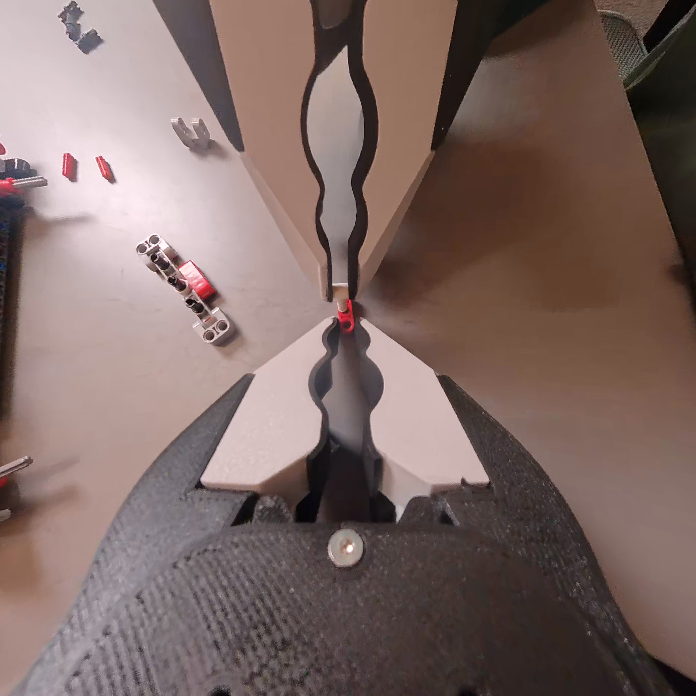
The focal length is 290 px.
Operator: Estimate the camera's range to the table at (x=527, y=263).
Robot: Maybe 16.1 cm.
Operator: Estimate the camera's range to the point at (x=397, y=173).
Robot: Maybe 9.9 cm.
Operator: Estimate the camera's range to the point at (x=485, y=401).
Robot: Maybe 14.7 cm.
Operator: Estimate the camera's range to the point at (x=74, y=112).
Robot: Maybe 18.8 cm.
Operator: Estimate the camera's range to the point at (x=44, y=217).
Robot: Maybe 17.3 cm.
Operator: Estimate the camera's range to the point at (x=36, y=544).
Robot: Maybe 13.7 cm.
